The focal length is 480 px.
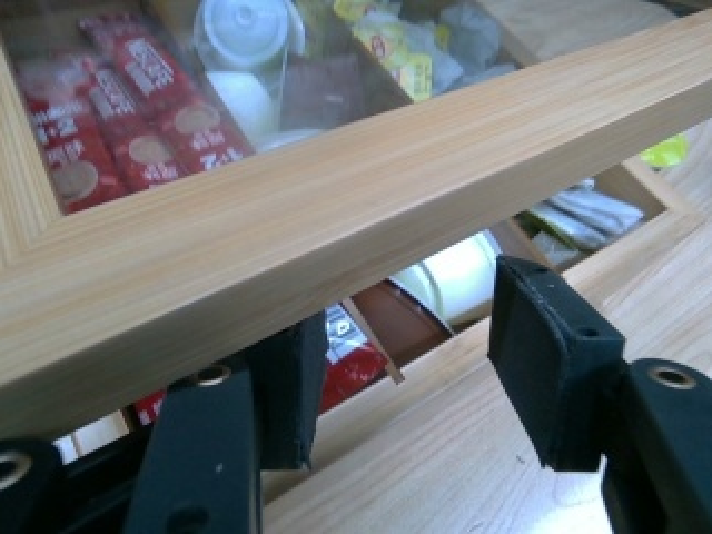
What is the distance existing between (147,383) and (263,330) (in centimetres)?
1.8

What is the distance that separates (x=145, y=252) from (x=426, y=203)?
44mm

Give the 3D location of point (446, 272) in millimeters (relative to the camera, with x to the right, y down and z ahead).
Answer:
(34, 2, 183)

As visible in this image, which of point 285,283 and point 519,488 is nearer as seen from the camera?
point 285,283

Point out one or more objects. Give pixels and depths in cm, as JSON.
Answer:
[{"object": "lid rail", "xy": [337, 223], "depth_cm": 7.5}]

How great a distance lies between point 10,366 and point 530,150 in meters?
0.09

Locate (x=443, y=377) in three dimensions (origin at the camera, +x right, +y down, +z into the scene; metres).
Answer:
(0.026, 0.032, 0.140)

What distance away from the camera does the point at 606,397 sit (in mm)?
71

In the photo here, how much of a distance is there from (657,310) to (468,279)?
14.2cm

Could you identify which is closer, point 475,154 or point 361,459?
point 475,154

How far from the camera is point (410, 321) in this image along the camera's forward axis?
0.562 ft

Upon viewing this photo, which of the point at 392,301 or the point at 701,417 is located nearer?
the point at 701,417

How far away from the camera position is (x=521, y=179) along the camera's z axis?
9.0cm

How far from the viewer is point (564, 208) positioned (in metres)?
0.18

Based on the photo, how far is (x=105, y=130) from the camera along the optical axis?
16.7 cm

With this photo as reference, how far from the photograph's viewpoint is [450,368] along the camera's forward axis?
14.2 centimetres

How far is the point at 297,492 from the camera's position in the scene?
185 millimetres

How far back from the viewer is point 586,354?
0.07m
